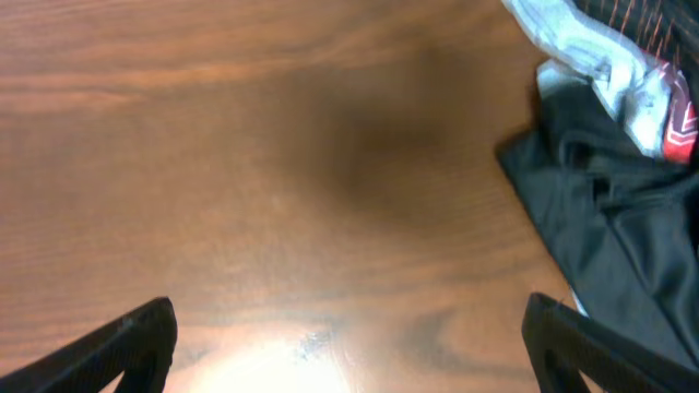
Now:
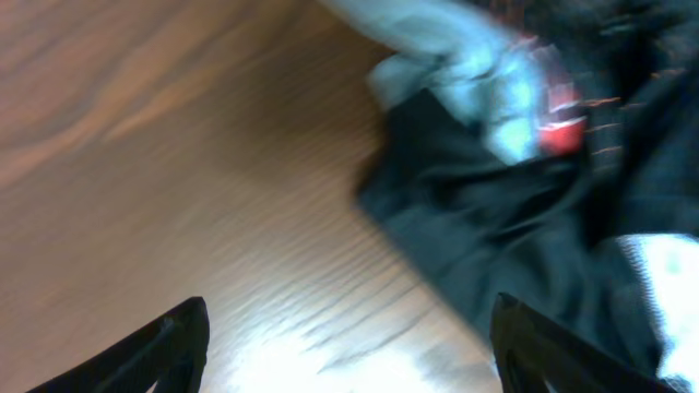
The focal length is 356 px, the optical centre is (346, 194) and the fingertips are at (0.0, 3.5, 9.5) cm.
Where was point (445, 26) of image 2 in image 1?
[601, 46]
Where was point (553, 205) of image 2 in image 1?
[668, 190]
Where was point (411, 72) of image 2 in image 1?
[566, 75]
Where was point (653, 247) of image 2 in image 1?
out of view
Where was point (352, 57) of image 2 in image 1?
[519, 56]
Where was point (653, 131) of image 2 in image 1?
out of view
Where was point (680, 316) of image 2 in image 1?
out of view
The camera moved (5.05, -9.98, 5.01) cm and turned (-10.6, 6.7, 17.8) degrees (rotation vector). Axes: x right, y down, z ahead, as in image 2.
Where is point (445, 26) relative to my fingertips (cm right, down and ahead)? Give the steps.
In image 1: (601, 46)
Lens distortion: small
With the camera's turn undone = (601, 46) rotated by (10.6, -6.7, -17.8) degrees = (500, -95)
Shift in y = -95 - 26 = -121 px
Pixels from centre = -95 - 194 = -289 px
Depth = (focal length * move down - pixels from centre * move ahead) / shift = (356 * (-9.98) - (-289) * 5.01) / (-121) = (-3552.88 - (-1447.89)) / (-121) = -2104.99 / (-121) = 17.4 cm
Right of the camera = (x - centre x) * depth / focal length = (445 - 346) * 17.4 / 356 = 4.8 cm
Down from the camera = (y - centre y) * depth / focal length = (26 - 194) * 17.4 / 356 = -8.2 cm
Offset = (right, down, depth) - fingertips = (4.8, -8.2, 17.4) - (0.0, 3.5, 9.5) = (4.8, -11.7, 7.9) cm
Between the fingers? no
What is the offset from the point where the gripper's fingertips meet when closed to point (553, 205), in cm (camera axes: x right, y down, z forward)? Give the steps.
In image 1: (668, 190)
Lens distortion: small
With the camera's turn undone = (668, 190) rotated by (10.6, -6.7, -17.8) degrees = (586, 39)
Shift in y = 39 - 205 = -166 px
Pixels from centre = 39 - 194 = -155 px
Depth = (focal length * move down - pixels from centre * move ahead) / shift = (356 * (-9.98) - (-155) * 5.01) / (-166) = (-3552.88 - (-776.55)) / (-166) = -2776.33 / (-166) = 16.7 cm
Right of the camera = (x - centre x) * depth / focal length = (553 - 346) * 16.7 / 356 = 9.7 cm
Down from the camera = (y - centre y) * depth / focal length = (205 - 194) * 16.7 / 356 = 0.5 cm
Offset = (right, down, depth) - fingertips = (9.7, 0.5, 16.7) - (0.0, 3.5, 9.5) = (9.7, -3.0, 7.2) cm
Between the fingers? no
